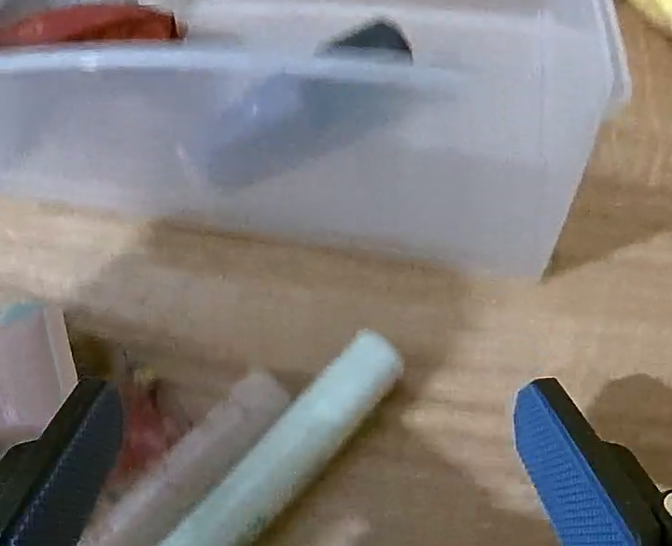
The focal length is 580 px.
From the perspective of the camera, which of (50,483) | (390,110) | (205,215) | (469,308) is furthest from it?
(205,215)

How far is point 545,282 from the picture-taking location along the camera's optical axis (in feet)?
0.542

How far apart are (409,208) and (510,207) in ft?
0.089

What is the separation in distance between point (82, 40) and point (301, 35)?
0.333ft

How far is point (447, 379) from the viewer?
152 mm

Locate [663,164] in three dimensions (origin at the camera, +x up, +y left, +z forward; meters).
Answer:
(0.038, -0.121, 0.186)

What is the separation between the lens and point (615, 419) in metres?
0.138

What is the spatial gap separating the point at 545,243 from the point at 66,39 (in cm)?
18.7

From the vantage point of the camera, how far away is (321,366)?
0.519 feet

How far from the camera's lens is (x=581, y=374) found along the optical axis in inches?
5.79

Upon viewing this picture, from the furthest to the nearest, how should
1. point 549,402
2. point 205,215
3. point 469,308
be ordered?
point 205,215, point 469,308, point 549,402

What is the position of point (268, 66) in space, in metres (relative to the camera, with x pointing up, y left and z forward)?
(0.045, 0.015, 0.120)

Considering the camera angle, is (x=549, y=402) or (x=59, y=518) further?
(x=549, y=402)

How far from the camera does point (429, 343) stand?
159 mm

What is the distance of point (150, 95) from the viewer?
0.138 metres

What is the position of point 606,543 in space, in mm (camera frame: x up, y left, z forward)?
(-40, -40, 72)

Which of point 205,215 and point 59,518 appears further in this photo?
point 205,215

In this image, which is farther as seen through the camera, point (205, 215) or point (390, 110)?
point (205, 215)

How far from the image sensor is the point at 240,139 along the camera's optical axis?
146mm

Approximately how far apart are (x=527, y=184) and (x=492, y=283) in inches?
1.64

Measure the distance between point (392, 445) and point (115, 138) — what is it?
117mm

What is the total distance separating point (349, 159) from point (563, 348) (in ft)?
0.260

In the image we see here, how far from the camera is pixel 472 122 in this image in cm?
12.0
